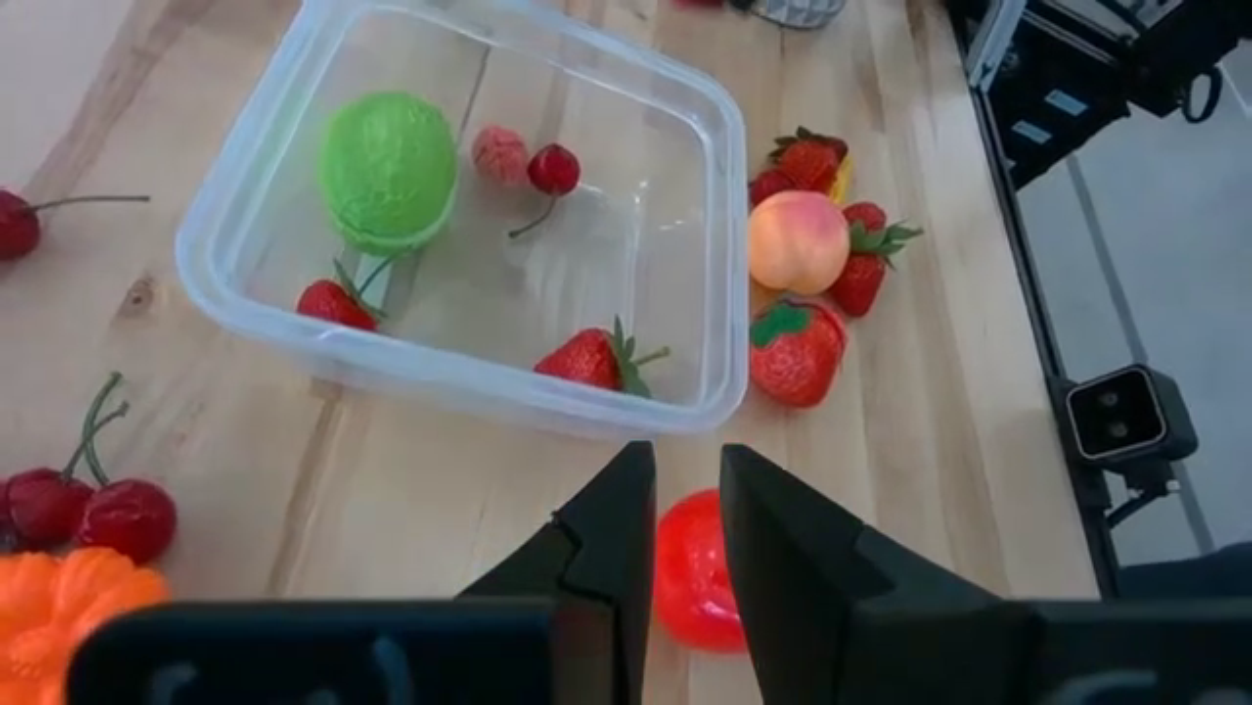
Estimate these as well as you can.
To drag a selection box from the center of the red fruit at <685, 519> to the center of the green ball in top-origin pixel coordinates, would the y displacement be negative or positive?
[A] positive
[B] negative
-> B
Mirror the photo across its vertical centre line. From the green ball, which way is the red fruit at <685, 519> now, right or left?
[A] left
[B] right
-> A
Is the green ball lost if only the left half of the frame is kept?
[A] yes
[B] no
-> B
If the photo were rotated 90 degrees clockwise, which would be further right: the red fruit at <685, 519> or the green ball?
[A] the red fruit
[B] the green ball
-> B
